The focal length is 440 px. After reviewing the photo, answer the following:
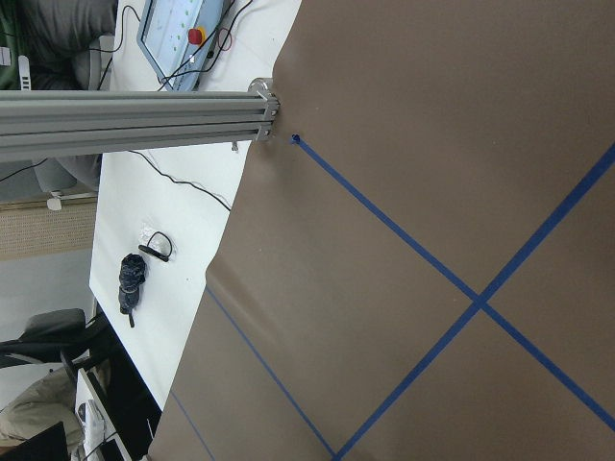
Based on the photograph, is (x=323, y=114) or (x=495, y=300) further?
(x=323, y=114)

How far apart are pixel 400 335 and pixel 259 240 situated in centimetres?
28.2

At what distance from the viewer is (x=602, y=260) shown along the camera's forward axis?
1.301 feet

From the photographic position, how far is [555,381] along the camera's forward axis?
0.448 metres

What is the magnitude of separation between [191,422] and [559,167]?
993 mm

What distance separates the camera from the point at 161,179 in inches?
44.57

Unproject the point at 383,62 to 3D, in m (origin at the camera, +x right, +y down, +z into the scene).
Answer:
(0.086, -0.189, 0.506)

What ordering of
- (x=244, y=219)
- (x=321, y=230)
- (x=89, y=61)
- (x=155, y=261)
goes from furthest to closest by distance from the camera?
(x=89, y=61)
(x=155, y=261)
(x=244, y=219)
(x=321, y=230)

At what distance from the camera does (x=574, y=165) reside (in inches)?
15.61

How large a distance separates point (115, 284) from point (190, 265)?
1.733ft

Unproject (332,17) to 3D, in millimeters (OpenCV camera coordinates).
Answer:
(30, -257, 540)

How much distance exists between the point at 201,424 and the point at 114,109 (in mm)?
822

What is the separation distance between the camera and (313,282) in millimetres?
668

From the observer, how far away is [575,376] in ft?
1.425

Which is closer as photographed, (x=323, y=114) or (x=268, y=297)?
(x=323, y=114)

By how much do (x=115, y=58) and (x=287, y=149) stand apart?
0.778m

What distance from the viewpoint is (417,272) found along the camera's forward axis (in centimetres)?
53.6

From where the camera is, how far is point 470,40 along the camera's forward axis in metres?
0.436

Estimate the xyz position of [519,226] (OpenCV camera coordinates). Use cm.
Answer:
(20.9, -0.3, 44.1)

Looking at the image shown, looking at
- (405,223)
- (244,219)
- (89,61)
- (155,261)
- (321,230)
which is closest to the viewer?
(405,223)

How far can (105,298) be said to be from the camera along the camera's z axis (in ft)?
5.274

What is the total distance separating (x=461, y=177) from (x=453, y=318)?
165mm

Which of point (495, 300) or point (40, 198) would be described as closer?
point (495, 300)
